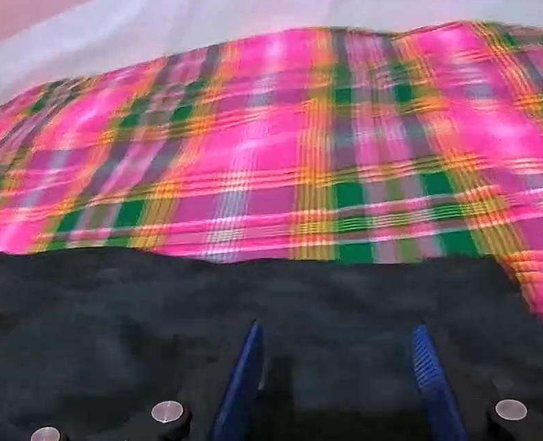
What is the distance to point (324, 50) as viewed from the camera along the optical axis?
60.0 cm

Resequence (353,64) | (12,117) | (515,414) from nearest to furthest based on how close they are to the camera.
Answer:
(515,414), (353,64), (12,117)

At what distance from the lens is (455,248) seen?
280 millimetres

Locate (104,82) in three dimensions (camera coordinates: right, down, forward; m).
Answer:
(-0.300, -0.239, 0.684)

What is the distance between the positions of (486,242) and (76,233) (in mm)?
369

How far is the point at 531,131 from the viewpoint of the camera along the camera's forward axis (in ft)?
1.240

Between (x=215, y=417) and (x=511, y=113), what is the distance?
1.525 feet

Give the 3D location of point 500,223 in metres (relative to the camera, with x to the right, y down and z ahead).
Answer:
(0.170, 0.002, 0.284)

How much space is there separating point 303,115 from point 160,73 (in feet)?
1.016

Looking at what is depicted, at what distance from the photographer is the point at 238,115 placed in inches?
19.47

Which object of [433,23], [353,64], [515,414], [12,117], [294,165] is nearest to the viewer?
[515,414]

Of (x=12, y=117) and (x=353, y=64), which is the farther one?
(x=12, y=117)

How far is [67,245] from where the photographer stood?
1.254ft

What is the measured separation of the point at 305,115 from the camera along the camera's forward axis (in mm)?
466

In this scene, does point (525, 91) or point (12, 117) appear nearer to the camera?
point (525, 91)

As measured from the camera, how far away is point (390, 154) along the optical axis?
388 millimetres

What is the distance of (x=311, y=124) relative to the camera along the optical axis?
0.451m

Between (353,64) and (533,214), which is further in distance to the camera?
(353,64)

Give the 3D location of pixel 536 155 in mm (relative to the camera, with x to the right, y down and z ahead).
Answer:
(250, -64, 345)

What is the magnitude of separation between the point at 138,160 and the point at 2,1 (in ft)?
2.014

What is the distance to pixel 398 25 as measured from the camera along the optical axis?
0.630 metres

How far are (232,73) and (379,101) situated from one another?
23.3cm

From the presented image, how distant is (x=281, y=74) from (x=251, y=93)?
0.063 m
